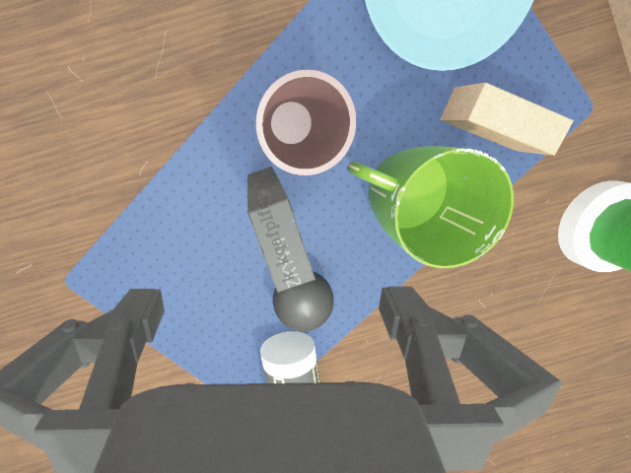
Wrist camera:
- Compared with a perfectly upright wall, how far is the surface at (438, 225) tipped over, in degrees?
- 9°
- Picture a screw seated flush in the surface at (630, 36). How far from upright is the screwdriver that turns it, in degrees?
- 90°
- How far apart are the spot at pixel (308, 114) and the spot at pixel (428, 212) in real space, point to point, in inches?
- 6 in
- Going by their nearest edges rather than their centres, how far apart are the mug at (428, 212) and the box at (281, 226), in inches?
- 2 in
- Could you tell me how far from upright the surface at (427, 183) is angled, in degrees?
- 90°
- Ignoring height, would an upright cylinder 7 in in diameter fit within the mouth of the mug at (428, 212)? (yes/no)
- No
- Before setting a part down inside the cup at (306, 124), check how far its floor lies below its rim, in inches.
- 3 in
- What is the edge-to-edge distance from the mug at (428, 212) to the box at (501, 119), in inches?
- 1 in
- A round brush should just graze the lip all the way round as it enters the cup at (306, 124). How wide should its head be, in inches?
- 2 in
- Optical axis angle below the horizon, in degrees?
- 70°
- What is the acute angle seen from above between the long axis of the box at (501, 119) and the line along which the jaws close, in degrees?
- 19°
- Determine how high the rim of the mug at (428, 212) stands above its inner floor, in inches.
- 3 in
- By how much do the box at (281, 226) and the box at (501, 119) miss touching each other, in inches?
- 6 in
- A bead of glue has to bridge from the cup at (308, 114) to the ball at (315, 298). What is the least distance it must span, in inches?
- 4 in
